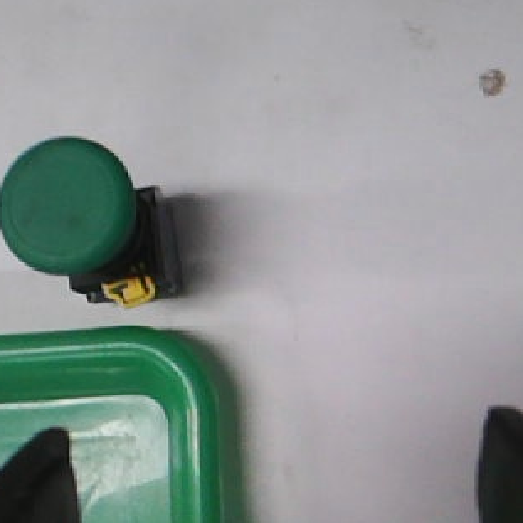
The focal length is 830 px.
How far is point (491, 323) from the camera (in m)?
0.288
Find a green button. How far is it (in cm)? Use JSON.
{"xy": [66, 199], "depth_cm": 23.1}
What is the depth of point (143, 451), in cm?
29.1
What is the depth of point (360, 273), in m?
0.296
